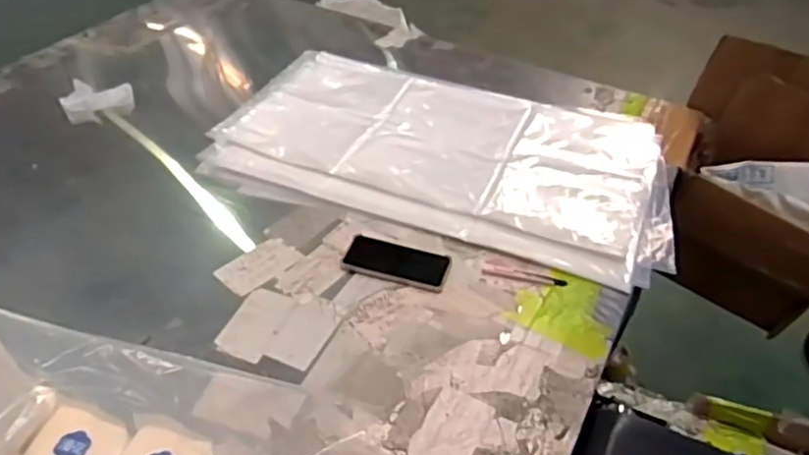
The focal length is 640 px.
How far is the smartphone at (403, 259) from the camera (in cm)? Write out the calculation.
Edges: (346, 251), (446, 276)
Physical size across the line of sight ≈ 16.3 cm
Apparent size = sqrt((446 - 346)^2 + (276 - 251)^2) = 103 px
Depth = focal length * physical size / apparent size = 640 * 16.3 / 103 = 101.3 cm
